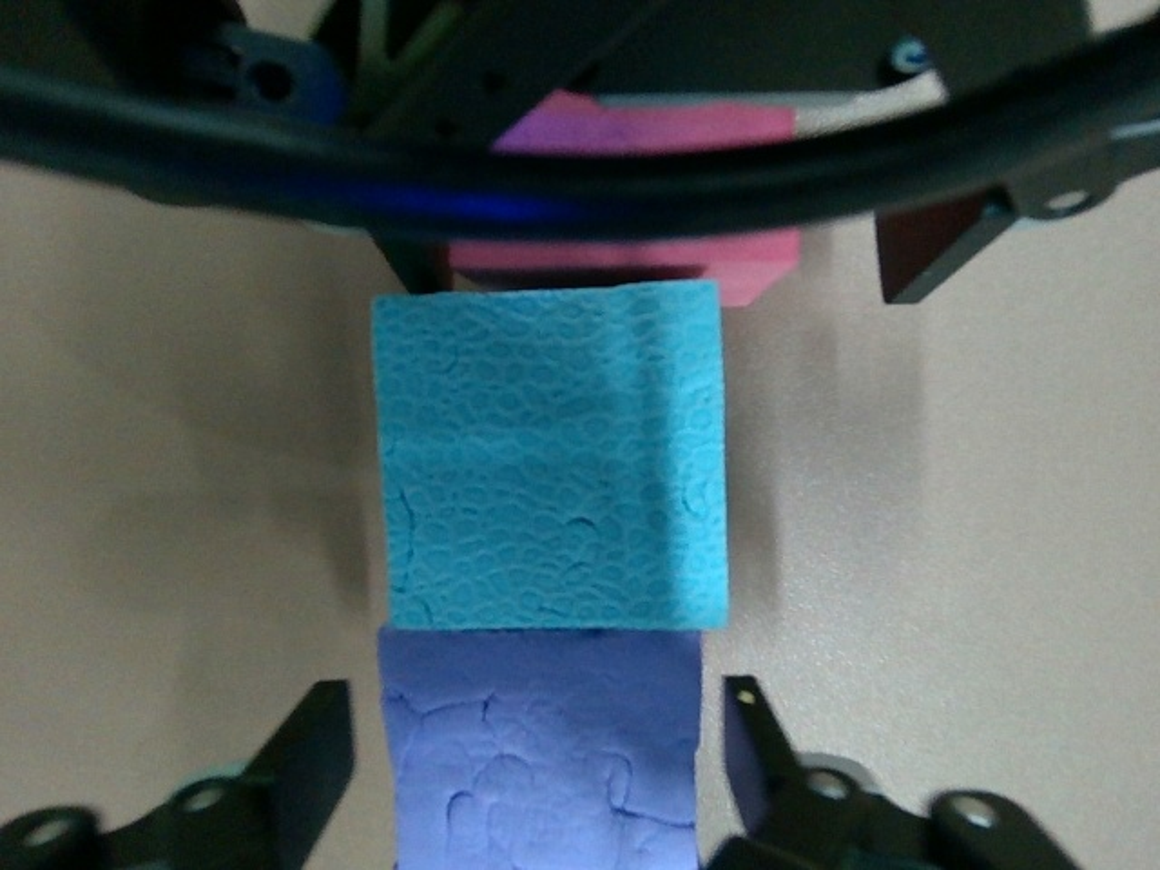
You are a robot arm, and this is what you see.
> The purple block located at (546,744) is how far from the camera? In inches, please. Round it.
5
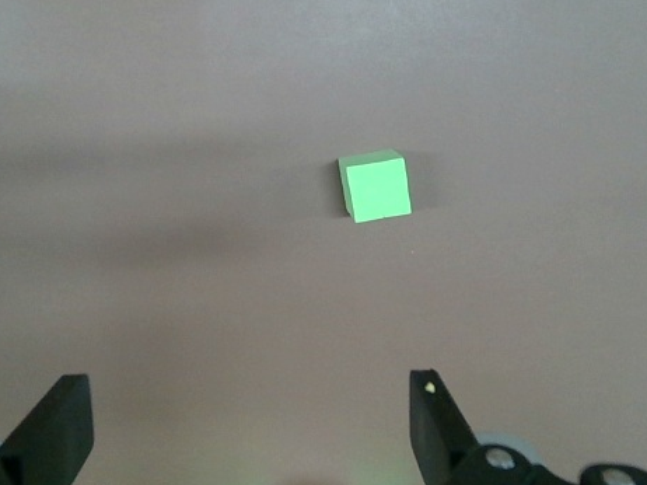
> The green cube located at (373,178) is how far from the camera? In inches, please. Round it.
22
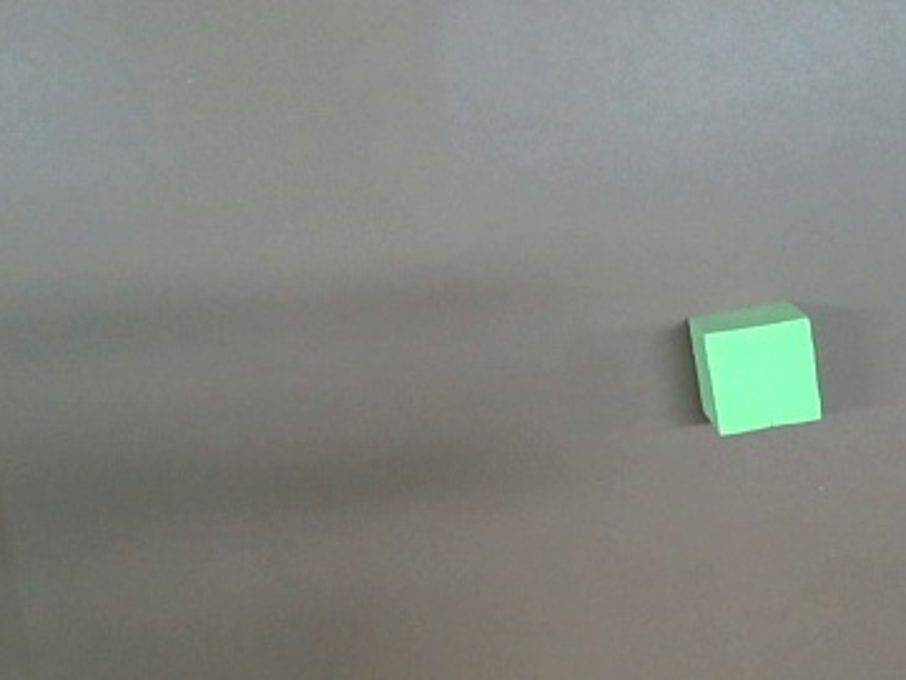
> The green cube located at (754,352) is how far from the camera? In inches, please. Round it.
21
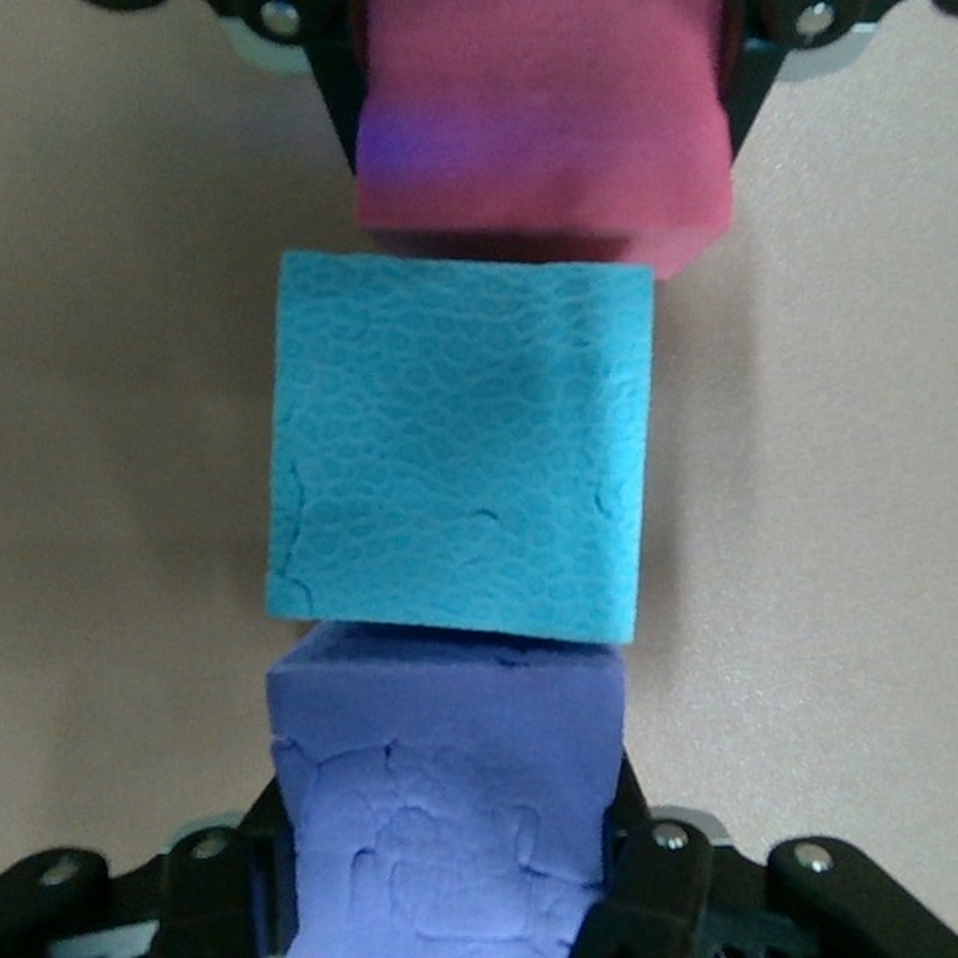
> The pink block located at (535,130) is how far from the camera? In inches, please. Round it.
5
